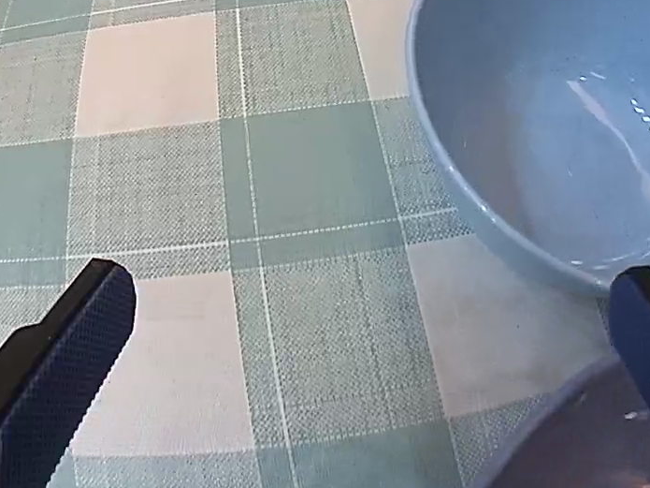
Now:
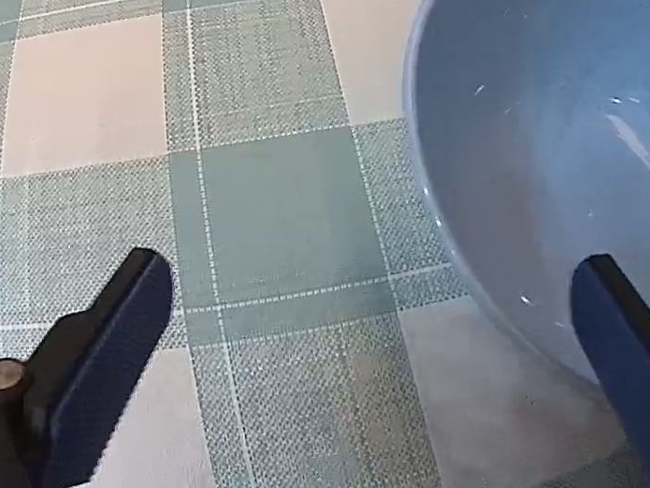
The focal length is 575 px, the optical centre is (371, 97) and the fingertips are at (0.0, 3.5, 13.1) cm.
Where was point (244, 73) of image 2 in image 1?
[283, 59]
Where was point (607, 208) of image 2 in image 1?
[583, 165]
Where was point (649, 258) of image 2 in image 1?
[615, 200]
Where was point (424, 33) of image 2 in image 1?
[419, 17]
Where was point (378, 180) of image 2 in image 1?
[392, 142]
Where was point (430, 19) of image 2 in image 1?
[424, 6]
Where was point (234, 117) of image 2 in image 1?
[275, 92]
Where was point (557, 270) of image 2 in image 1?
[540, 212]
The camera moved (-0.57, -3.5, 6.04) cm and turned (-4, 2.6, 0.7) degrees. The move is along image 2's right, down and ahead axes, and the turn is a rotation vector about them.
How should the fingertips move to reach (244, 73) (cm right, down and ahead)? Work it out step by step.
Same point in image 1: (283, 59)
Lens distortion: small
Corrected for the turn = (283, 59) rotated by (4, -2.6, -0.7) degrees = (255, 19)
Parallax in y = 19 - 73 = -54 px
Pixels from centre = 19 - 97 = -78 px
Depth = (focal length * move down - pixels from centre * move ahead) / parallax = (575 * (-3.5) - (-78) * 6.04) / (-54) = (-2012.5 - (-471.12)) / (-54) = -1541.38 / (-54) = 28.5 cm
Right of the camera = (x - centre x) * depth / focal length = (244 - 371) * 28.5 / 575 = -6.3 cm
Down from the camera = (y - centre y) * depth / focal length = (73 - 97) * 28.5 / 575 = -1.2 cm
Offset = (right, down, depth) - fingertips = (-6.3, -1.2, 28.5) - (0.0, 3.5, 13.1) = (-6.3, -4.7, 15.4) cm
Between the fingers? no
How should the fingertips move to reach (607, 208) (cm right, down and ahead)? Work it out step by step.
Same point in image 1: (583, 165)
Lens distortion: noticeable, but triangulation still works here
Corrected for the turn = (583, 165) rotated by (4, -2.6, -0.7) degrees = (553, 121)
Parallax in y = 121 - 208 = -87 px
Pixels from centre = 121 - 97 = 24 px
Depth = (focal length * move down - pixels from centre * move ahead) / parallax = (575 * (-3.5) - 24 * 6.04) / (-87) = (-2012.5 - 144.96) / (-87) = -2157.46 / (-87) = 24.8 cm
Right of the camera: about 11.0 cm
Down from the camera: about 5.1 cm
Offset = (right, down, depth) - fingertips = (11.0, 5.1, 24.8) - (0.0, 3.5, 13.1) = (11.0, 1.6, 11.7) cm
Between the fingers? no
